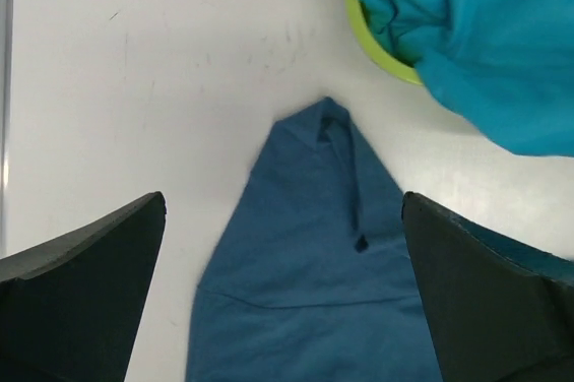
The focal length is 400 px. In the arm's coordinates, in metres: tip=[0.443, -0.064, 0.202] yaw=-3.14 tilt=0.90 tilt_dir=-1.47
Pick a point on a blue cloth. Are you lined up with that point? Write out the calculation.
Blue cloth: at (308, 307)
Where the gripper would land if lowered vertically: (312, 179)
Offset right in the image ~ -0.004 m
Offset up in the image ~ -0.109 m
Image right, in the arm's axes = (cos(yaw), sin(yaw)) = (cos(-3.14), sin(-3.14)) = (-1.000, -0.002)
Image up, in the arm's axes = (-sin(yaw), cos(yaw)) = (0.002, -1.000)
Move = offset right * image right + offset up * image up = -0.004 * (-1.000, -0.002) + (-0.109) * (0.002, -1.000) = (0.004, 0.109) m
Goal = tip + move = (0.443, -0.064) + (0.004, 0.109) = (0.447, 0.045) m
Distance to move = sqrt(0.004**2 + 0.109**2) = 0.109 m
Lined up (within 0.02 m)? 0.109 >= 0.02, so no
